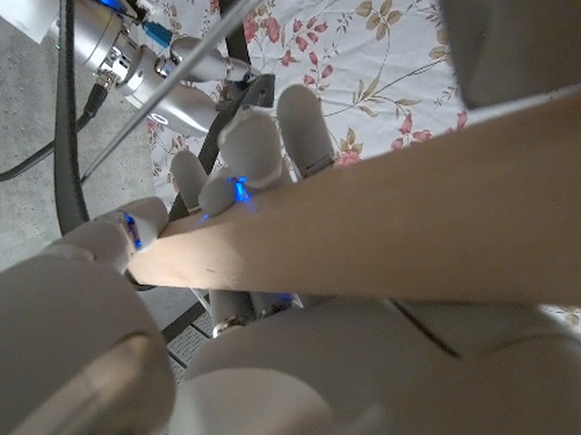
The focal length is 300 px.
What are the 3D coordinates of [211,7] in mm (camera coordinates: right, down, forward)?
(-177, -419, 661)

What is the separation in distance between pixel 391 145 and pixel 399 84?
3.48 inches

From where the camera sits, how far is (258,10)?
0.613 meters

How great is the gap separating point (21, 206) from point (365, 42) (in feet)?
2.892

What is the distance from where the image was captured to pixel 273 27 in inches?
23.93

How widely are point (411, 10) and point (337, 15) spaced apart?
0.383 ft

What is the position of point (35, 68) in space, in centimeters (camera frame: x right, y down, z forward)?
(-60.9, -32.9, 65.7)

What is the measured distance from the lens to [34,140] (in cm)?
69.2

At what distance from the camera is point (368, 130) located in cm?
57.5

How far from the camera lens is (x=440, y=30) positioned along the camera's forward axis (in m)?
0.492

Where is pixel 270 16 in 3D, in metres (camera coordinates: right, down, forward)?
(-0.044, -0.355, 0.604)

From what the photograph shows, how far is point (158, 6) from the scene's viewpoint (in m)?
0.729

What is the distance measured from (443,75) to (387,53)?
9.0cm

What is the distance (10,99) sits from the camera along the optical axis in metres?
0.625

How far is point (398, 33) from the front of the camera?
0.516 meters

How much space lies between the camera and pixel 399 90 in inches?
21.10

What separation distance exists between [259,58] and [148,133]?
45.4 cm

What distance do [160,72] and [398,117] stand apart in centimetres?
39.1
